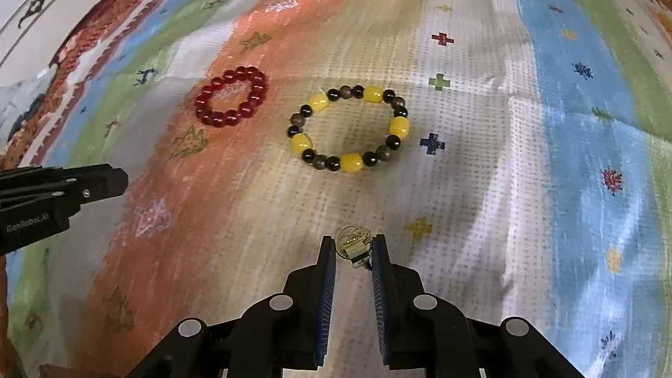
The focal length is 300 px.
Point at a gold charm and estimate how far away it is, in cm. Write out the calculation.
Location: (353, 242)
Edges: (352, 265), (355, 225)
Span in the image = sqrt((355 - 352)^2 + (265 - 225)^2) = 40 px
Actual span ≈ 1.7 cm
Depth = focal length * actual span / span in the image = 300 * 1.7 / 40 = 12.8 cm
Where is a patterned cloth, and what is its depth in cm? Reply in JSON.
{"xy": [577, 130], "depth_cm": 17.9}
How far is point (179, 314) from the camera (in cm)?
15.1
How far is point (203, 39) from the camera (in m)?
0.296
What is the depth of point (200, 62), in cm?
27.4
